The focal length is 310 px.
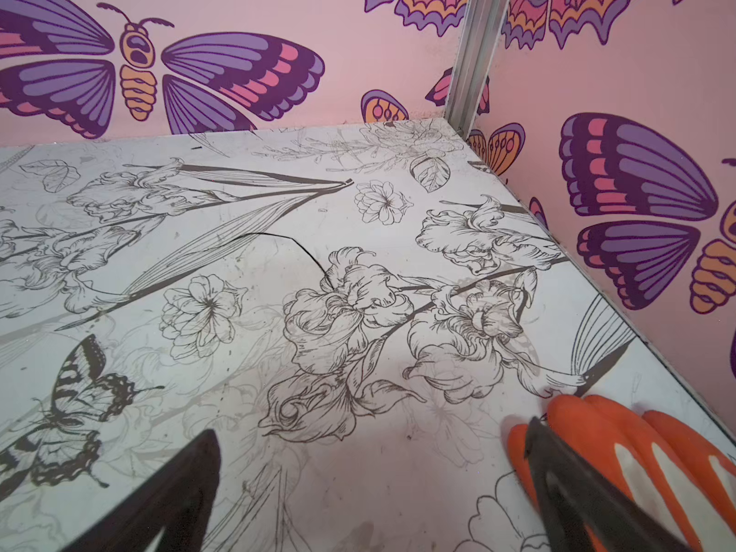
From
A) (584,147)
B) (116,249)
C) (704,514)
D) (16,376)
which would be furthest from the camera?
(584,147)

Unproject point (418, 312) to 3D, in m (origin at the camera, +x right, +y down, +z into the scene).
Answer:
(0.037, 0.025, 0.225)

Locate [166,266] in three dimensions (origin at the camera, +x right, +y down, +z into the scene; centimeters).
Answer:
(-15.2, -0.7, 23.7)

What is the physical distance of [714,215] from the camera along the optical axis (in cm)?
21.7

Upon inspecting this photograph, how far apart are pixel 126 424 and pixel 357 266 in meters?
0.17

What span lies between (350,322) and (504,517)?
0.13 m

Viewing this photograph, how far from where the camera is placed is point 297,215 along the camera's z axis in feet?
0.93

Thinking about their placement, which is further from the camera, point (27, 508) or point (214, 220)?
point (214, 220)

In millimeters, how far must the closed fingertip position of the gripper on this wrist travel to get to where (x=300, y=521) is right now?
85

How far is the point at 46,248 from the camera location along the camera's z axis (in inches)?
9.51

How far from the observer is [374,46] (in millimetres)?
385

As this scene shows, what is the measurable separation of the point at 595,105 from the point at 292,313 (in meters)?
0.32

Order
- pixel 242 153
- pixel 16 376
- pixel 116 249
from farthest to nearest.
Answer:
1. pixel 242 153
2. pixel 116 249
3. pixel 16 376

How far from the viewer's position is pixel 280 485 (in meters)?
0.16

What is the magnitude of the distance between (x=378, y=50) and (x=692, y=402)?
1.436 ft

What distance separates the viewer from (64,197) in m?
0.28

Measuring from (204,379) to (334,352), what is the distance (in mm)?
77

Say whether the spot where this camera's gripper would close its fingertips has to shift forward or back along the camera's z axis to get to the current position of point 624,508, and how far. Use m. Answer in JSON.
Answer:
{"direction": "back", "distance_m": 0.032}

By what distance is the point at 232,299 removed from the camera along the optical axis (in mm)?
223

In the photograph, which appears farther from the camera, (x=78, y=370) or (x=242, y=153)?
(x=242, y=153)

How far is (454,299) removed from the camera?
0.769ft

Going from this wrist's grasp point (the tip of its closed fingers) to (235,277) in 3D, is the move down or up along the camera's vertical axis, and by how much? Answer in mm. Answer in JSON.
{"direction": "up", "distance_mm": 48}

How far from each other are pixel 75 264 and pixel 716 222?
0.47m

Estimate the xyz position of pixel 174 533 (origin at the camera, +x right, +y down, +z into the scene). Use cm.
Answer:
(-4.9, 6.1, 8.1)

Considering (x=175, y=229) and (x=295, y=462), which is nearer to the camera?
(x=295, y=462)

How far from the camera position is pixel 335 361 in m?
0.20

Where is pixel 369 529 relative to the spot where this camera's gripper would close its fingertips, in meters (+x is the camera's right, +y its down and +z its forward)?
(0.000, 0.062, 0.052)
